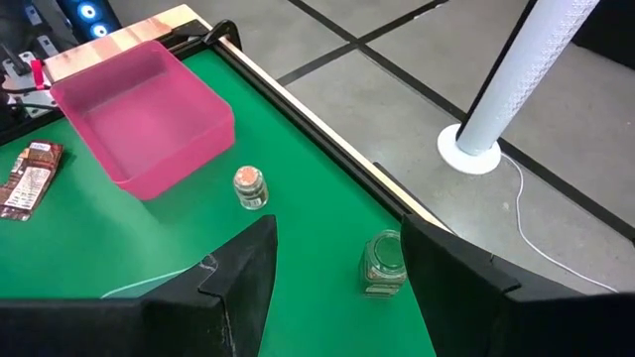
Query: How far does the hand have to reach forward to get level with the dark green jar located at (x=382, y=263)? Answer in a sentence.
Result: The remaining forward travel before the fingers are even with the dark green jar located at (x=382, y=263) is 16.4 centimetres.
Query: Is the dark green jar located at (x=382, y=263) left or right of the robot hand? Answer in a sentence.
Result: The dark green jar located at (x=382, y=263) lies to the gripper's right.
